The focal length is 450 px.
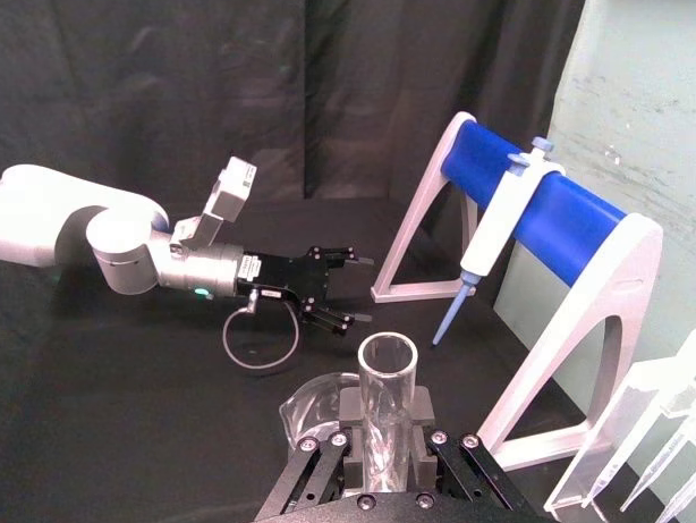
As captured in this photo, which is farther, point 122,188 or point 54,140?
point 122,188

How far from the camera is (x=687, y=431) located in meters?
0.283

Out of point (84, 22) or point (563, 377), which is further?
point (563, 377)

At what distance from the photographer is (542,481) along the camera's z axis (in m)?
0.436

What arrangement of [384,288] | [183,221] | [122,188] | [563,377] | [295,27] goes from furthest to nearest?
[563,377] → [122,188] → [295,27] → [384,288] → [183,221]

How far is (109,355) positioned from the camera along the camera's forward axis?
514 millimetres

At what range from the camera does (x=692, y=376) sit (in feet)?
0.974

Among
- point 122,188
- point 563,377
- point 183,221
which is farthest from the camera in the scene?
point 563,377

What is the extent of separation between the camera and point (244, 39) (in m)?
0.724

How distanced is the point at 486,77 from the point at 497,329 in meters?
0.484

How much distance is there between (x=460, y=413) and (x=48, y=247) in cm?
46.8

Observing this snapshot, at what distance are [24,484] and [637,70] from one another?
95.1 cm

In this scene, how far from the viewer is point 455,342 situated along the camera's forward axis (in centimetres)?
60.1

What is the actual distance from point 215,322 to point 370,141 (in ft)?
1.626

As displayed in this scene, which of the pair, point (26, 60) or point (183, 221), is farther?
point (26, 60)

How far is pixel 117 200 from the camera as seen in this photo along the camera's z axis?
0.472 meters

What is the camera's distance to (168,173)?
0.822 meters

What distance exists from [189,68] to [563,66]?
0.655 meters

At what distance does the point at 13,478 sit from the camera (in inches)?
15.39

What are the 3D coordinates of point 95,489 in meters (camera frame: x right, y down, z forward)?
(-0.221, 0.200, 0.389)

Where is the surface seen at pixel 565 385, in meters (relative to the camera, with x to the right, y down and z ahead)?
(0.461, 0.263, 0.942)

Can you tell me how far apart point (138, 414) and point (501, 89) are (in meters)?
0.785

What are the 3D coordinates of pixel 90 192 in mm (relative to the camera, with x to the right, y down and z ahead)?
(-273, -73, 471)
